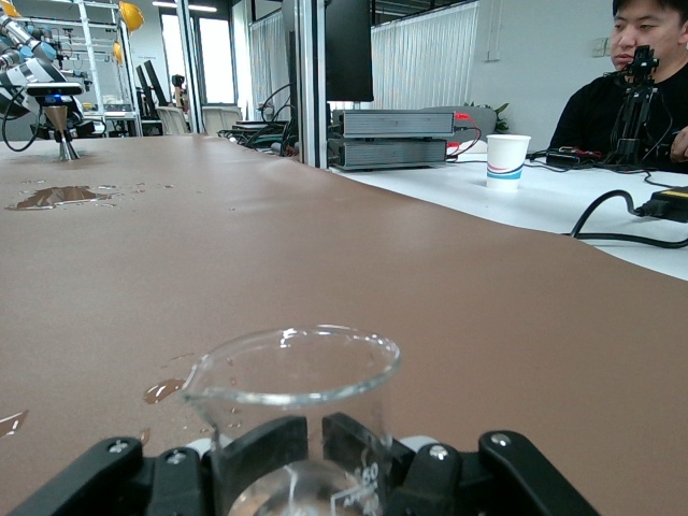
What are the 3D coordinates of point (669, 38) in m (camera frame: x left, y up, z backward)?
(-0.696, 0.478, -0.892)

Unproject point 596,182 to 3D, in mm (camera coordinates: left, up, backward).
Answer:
(-461, 143, -763)

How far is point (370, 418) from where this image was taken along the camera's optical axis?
0.107m

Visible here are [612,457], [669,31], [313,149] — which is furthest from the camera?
[669,31]

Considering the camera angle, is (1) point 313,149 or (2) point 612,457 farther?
(1) point 313,149

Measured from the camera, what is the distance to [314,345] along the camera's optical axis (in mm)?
141

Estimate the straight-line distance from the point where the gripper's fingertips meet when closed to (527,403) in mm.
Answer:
93

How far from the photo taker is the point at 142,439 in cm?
16.3

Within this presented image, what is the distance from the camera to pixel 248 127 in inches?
59.97

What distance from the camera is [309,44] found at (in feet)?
2.259

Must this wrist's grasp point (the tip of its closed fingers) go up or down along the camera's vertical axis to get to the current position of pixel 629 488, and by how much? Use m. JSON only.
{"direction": "down", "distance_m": 0.019}

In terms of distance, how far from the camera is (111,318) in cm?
25.5

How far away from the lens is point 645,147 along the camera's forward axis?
2.998 ft

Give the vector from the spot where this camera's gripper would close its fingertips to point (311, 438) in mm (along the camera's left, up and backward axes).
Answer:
(-2, 16, 62)

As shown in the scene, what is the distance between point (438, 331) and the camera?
24.1 cm

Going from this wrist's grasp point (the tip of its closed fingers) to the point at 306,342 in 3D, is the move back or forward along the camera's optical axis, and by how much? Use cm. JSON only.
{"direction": "back", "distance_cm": 2.3}

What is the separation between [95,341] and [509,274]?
0.925 feet

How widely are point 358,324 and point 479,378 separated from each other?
78mm

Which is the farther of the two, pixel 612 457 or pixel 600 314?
pixel 600 314

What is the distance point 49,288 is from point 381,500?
0.305m

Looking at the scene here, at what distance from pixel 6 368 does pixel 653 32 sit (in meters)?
1.221

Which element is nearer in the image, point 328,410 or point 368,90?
point 328,410

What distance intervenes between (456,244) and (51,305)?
323 millimetres

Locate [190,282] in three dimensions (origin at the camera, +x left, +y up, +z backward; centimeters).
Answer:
(11.5, -1.7, -30.6)

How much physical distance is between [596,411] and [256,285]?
218mm

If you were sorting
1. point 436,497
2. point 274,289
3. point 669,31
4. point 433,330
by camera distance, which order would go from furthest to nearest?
point 669,31, point 274,289, point 433,330, point 436,497

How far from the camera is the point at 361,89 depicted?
110.3 cm
